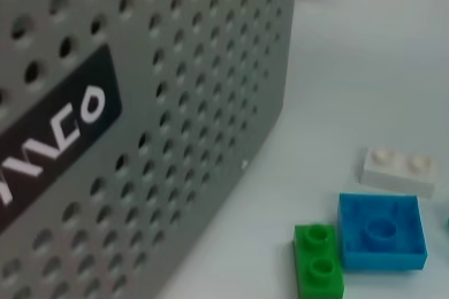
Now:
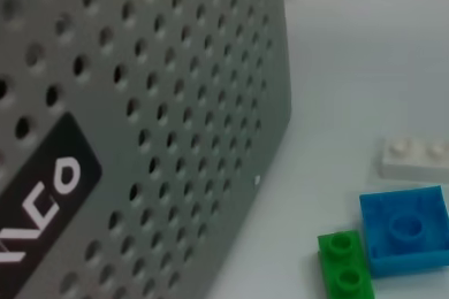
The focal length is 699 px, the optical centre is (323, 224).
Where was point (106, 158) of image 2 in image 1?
[127, 99]
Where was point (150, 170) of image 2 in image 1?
[160, 123]
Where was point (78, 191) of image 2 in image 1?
[99, 123]
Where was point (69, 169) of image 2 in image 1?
[96, 99]
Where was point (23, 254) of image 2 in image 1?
[40, 170]
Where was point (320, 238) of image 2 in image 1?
[297, 227]
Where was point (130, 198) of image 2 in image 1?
[139, 145]
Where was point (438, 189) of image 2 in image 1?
[414, 198]
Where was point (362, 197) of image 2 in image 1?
[341, 195]
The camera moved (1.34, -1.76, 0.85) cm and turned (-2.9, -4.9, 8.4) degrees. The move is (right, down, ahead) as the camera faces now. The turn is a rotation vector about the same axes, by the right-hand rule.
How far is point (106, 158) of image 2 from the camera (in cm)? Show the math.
Same point in image 1: (127, 99)
Lens distortion: small
With the camera's turn undone = (127, 99) rotated by (2.9, 4.9, -8.4) degrees = (170, 91)
Shift in y = 91 − 158 = -67 px
Pixels from centre = 91 − 224 = -133 px
Depth = (focal length × move down − pixels from centre × move ahead) ÷ shift = (699 × (-1.76) − (-133) × 0.85) ÷ (-67) = (-1230.24 − (-113.05)) ÷ (-67) = -1117.19 ÷ (-67) = 16.7 cm
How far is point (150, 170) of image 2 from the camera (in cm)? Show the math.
Same point in image 1: (160, 123)
Lens distortion: small
With the camera's turn undone = (160, 123) rotated by (2.9, 4.9, -8.4) degrees = (205, 109)
Shift in y = 109 − 170 = -61 px
Pixels from centre = 109 − 224 = -115 px
Depth = (focal length × move down − pixels from centre × move ahead) ÷ shift = (699 × (-1.76) − (-115) × 0.85) ÷ (-61) = (-1230.24 − (-97.75)) ÷ (-61) = -1132.49 ÷ (-61) = 18.6 cm
